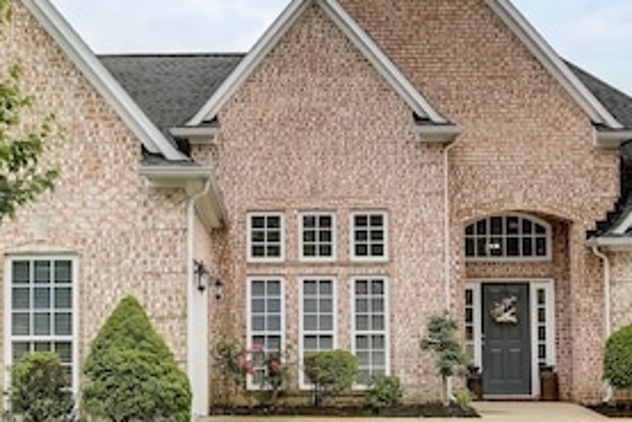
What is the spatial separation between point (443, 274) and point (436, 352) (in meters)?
1.47

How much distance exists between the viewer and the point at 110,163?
46.3 ft

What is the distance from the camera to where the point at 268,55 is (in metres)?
21.0

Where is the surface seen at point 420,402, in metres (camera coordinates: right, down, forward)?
(1.94, 3.59, 20.74)

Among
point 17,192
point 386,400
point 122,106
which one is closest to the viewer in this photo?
point 17,192

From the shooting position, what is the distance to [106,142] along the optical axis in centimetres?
1410

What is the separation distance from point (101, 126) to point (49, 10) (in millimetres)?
1640

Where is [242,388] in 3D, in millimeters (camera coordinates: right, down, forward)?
(-1377, 3346, 20466)

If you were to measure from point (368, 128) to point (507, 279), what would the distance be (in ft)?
15.3

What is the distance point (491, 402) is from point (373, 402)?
3499 millimetres

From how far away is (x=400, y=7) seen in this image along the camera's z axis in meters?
22.8

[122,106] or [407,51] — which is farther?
[407,51]

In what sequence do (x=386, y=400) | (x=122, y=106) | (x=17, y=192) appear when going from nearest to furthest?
1. (x=17, y=192)
2. (x=122, y=106)
3. (x=386, y=400)

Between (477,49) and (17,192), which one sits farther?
(477,49)

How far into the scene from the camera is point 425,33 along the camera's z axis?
22742 millimetres

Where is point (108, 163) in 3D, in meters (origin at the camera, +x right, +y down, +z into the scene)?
(-2.71, -0.63, 14.11)

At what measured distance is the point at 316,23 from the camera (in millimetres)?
20902

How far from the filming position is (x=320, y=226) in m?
21.0

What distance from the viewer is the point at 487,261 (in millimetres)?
23048

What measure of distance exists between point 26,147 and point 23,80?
540 cm

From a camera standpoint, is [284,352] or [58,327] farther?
[284,352]

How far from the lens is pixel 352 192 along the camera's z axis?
20843mm

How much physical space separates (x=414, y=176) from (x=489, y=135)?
2.27 meters
